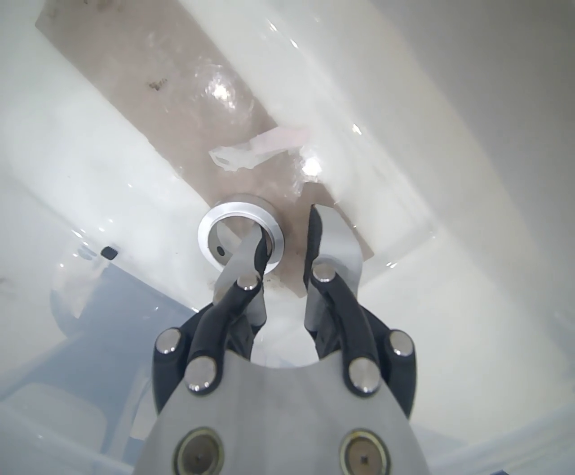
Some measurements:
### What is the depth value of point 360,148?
10.7 centimetres

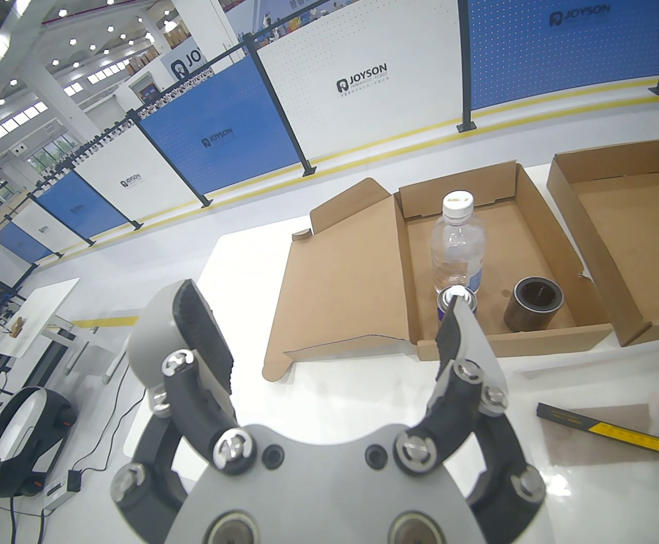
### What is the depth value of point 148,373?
8.5 centimetres

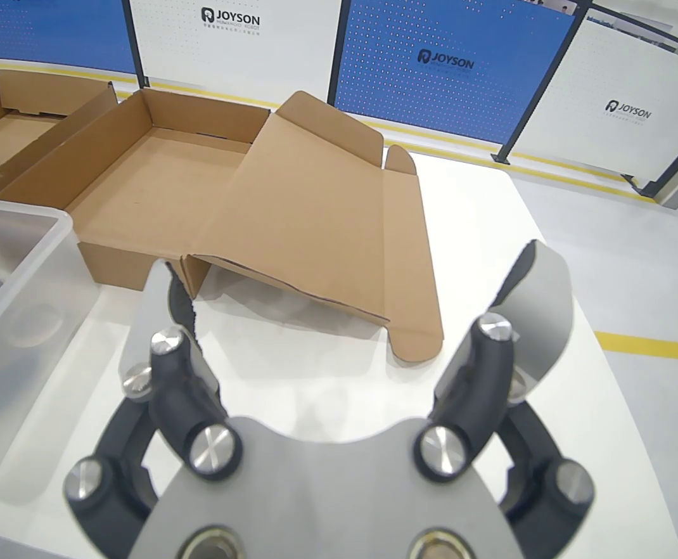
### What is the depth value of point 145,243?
34.1 centimetres

